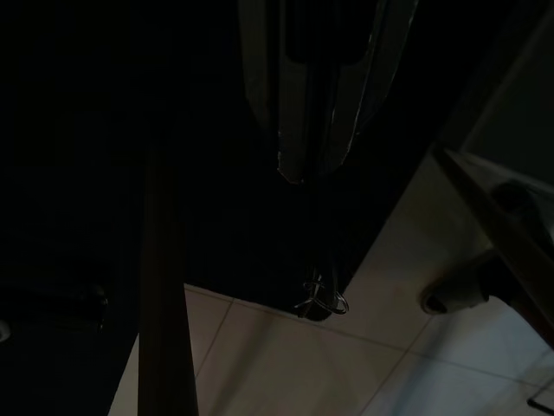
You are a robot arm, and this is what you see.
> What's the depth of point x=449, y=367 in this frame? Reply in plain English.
It's 108.8 centimeters away.
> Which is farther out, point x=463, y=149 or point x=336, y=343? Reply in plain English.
Point x=336, y=343, it's more distant.
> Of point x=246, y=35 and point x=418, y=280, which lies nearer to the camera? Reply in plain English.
That's point x=246, y=35.
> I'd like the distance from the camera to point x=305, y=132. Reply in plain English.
Point x=305, y=132 sits about 8.1 centimeters away.
